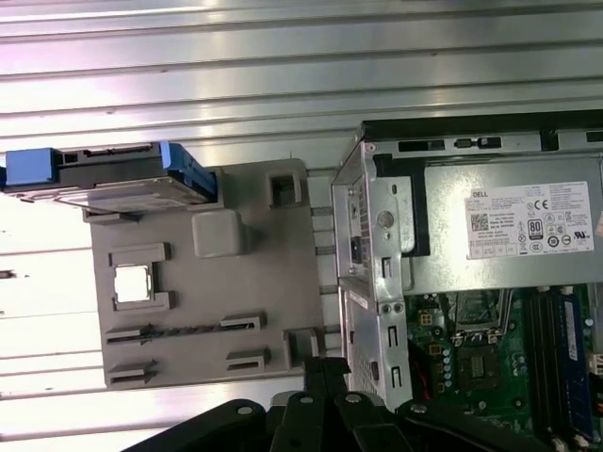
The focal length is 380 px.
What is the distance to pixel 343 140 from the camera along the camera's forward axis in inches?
15.11

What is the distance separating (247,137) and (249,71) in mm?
70

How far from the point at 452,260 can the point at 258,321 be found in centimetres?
18.9

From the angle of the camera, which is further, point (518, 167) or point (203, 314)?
point (203, 314)

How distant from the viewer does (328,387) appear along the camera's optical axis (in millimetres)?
128

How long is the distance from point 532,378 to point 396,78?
0.329m

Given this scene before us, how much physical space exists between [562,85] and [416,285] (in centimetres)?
32.9

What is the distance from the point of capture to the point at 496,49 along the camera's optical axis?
0.391 meters

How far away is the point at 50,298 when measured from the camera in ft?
1.216

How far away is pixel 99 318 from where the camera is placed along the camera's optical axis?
1.190 feet

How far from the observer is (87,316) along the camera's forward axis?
370 millimetres

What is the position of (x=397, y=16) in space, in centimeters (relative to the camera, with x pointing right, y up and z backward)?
(10.2, 22.7, -39.0)

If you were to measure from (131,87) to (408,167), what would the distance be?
1.017ft

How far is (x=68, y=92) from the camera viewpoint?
1.245 ft

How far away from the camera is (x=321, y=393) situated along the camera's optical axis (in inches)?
4.86

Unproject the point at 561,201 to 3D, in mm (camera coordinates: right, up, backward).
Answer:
(158, 19, -224)

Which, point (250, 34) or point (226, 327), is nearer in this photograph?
point (226, 327)

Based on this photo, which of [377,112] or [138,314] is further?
[377,112]

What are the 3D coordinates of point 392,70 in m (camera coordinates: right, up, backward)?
(0.097, 0.169, -0.388)

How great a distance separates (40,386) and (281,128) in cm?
35.5

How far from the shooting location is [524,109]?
39.0cm
